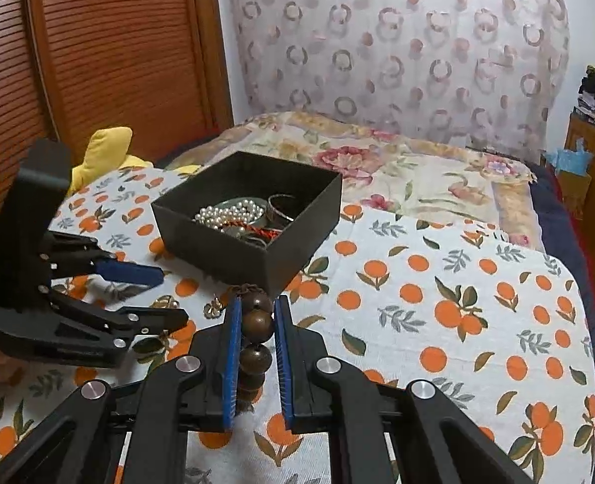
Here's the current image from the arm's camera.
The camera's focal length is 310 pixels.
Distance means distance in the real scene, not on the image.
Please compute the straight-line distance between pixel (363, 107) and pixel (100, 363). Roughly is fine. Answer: It's about 209 cm.
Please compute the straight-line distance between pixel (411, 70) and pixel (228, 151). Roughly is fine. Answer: It's about 136 cm.
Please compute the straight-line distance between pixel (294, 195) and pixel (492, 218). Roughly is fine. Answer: It's about 75 cm.
